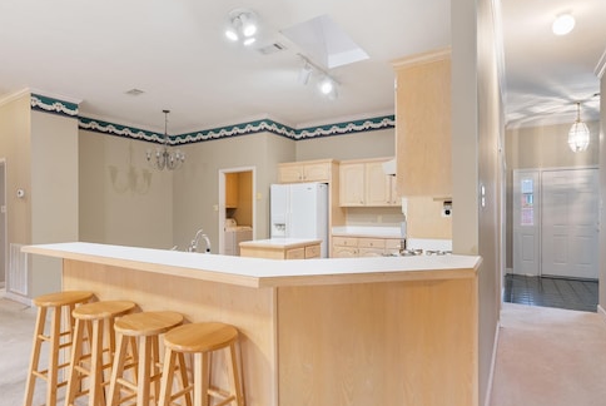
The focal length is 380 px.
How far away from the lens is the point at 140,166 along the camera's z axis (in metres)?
6.15

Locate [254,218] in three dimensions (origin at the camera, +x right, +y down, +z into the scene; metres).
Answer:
(-0.78, 0.25, 5.90)

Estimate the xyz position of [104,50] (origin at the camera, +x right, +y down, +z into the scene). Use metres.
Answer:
(-1.84, -1.40, 3.36)

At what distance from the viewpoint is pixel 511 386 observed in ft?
8.44

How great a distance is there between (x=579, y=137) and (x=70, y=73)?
6.74 meters

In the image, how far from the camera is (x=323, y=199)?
567cm

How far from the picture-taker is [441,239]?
321 cm

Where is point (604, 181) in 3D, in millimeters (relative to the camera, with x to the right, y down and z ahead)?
(2890, -206, 3892)

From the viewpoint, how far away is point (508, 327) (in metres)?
3.84

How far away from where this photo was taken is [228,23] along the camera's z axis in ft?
9.63

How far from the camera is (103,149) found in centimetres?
559

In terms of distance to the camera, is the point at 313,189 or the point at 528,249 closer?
the point at 313,189

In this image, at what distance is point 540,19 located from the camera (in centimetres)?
333

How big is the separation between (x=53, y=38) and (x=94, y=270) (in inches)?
87.5

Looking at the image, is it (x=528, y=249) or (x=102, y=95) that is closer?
(x=102, y=95)

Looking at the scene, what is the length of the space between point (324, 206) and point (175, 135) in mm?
3123

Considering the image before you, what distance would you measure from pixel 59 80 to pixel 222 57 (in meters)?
2.00

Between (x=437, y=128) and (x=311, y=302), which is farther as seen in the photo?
(x=437, y=128)

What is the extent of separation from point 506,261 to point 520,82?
11.4 feet

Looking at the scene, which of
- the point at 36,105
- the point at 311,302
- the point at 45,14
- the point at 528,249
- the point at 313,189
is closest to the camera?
the point at 311,302

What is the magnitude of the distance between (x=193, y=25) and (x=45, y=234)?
125 inches

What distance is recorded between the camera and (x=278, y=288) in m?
1.44

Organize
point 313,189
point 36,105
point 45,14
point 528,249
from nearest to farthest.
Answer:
1. point 45,14
2. point 36,105
3. point 313,189
4. point 528,249
